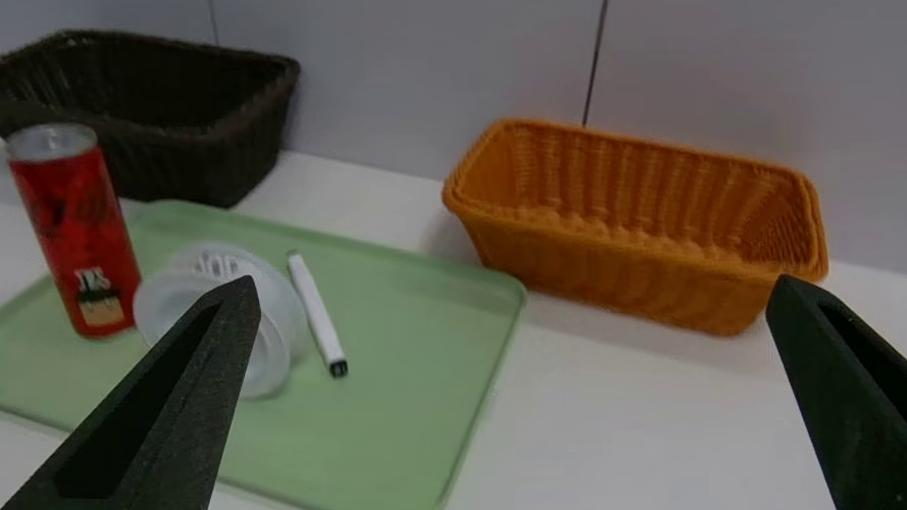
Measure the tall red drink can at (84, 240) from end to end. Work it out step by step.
Physical size ≈ 14.9 cm
Edge pixels: (43, 125), (118, 331)
Apparent size = √((118 - 43)² + (331 - 125)²) = 219 px
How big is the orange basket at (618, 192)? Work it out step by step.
Physical size ≈ 28.9 cm
Edge pixels: (445, 185), (827, 267)
Apparent size = √((827 - 445)² + (267 - 185)²) = 391 px
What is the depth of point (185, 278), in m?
0.403
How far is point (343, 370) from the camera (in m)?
0.474
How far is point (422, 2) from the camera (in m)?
0.614
